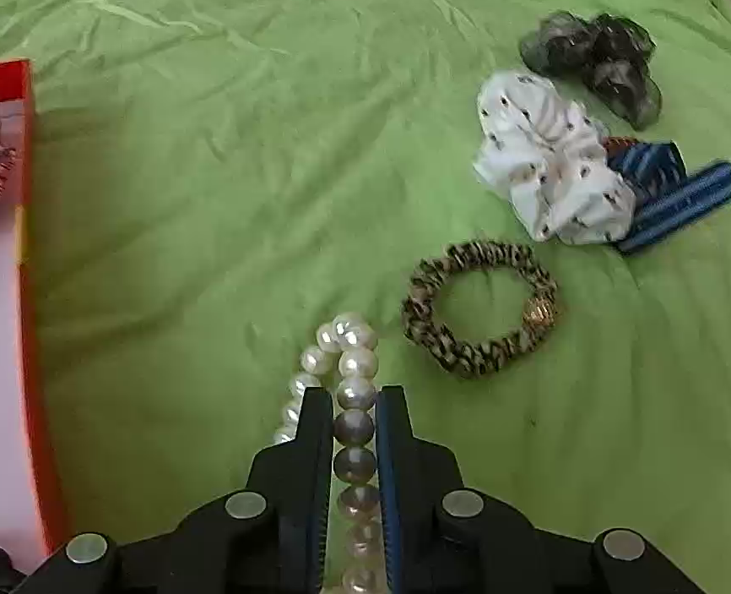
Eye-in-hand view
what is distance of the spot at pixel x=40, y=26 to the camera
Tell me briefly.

About 25.7cm from the camera.

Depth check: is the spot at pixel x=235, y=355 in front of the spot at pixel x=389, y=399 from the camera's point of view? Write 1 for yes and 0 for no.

0

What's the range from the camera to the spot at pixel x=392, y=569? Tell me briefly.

7.3cm from the camera.

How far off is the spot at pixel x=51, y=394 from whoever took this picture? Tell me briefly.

It's about 13.3cm away.

